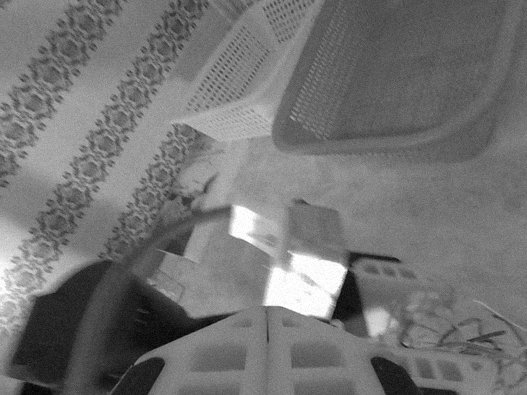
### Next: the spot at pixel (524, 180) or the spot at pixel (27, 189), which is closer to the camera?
spot at pixel (524, 180)

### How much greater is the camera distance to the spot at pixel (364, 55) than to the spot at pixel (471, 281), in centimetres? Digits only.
22.2

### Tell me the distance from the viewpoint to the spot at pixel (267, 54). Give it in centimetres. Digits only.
71.8

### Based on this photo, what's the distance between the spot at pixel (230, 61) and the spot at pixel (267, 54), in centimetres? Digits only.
9.9

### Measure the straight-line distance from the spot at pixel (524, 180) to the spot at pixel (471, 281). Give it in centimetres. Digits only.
10.3

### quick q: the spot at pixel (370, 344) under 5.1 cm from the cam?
no

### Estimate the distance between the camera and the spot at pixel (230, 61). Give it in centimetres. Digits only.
66.8

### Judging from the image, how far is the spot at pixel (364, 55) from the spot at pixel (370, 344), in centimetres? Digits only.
52.1

